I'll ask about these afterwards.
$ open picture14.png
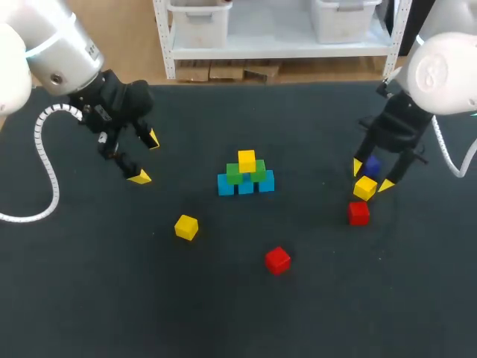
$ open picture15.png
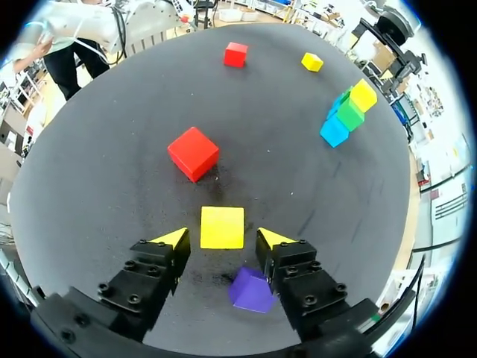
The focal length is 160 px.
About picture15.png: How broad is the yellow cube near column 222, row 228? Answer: 1.2 in
